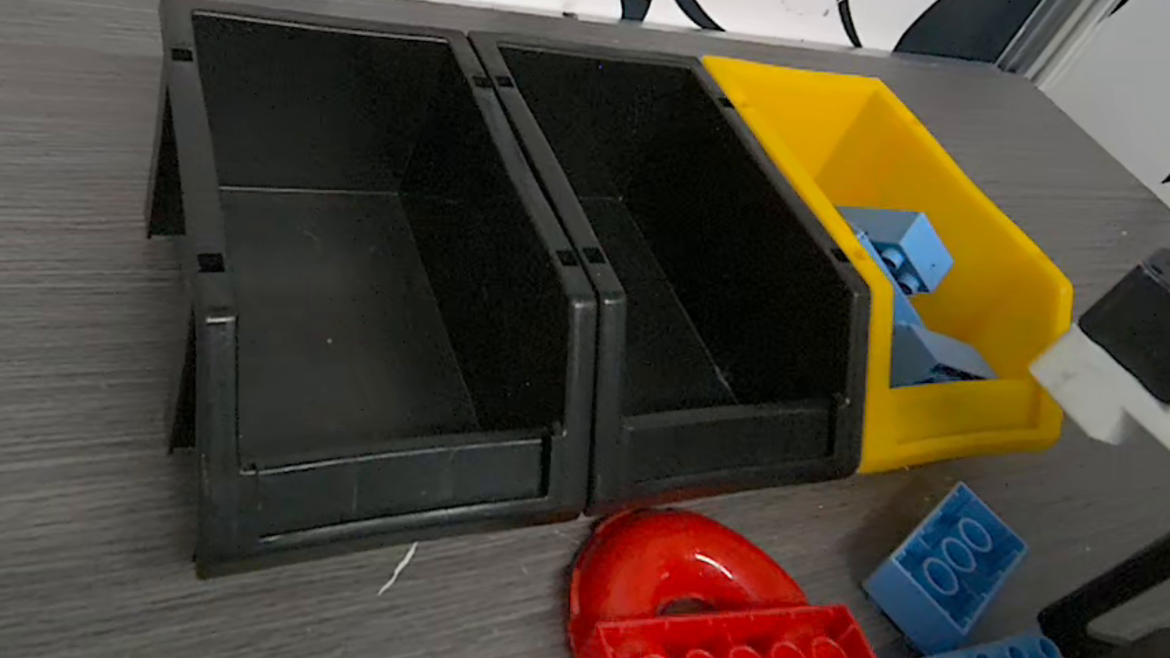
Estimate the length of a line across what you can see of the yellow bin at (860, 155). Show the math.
Physical span: about 18.6 cm
Edges: (850, 75), (993, 451)
Span in pixels = sqrt((993 - 850)^2 + (451 - 75)^2) = 402 px
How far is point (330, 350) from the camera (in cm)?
34.3
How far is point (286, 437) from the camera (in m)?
0.313
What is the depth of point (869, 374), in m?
0.349
